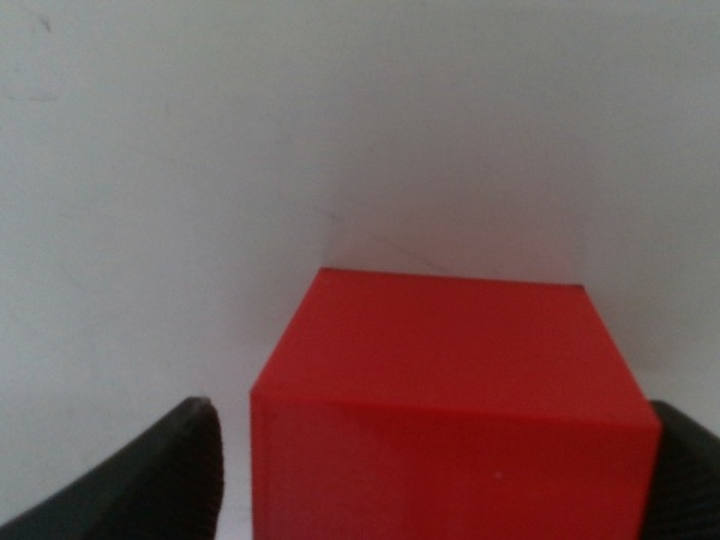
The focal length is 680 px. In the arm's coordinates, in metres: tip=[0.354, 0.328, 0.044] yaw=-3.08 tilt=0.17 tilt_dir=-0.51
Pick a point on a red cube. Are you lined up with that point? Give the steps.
Red cube: at (450, 405)
Spot straight below the gripper: (421, 450)
Error right in the image ~ 0.005 m
Error up in the image ~ 0.021 m
Image right, in the arm's axes = (cos(yaw), sin(yaw)) = (cos(-3.08), sin(-3.08)) = (-0.998, -0.062)
Image up, in the arm's axes = (-sin(yaw), cos(yaw)) = (0.062, -0.998)
Move = error right * image right + error up * image up = 0.005 * (-0.998, -0.062) + 0.021 * (0.062, -0.998) = (-0.004, -0.021) m
Goal = tip + move = (0.354, 0.328) + (-0.004, -0.021) = (0.350, 0.307) m
Length of the move = sqrt((-0.004)**2 + (-0.021)**2) = 0.021 m
Lined up (within 0.02 m)? 0.021 >= 0.02, so no
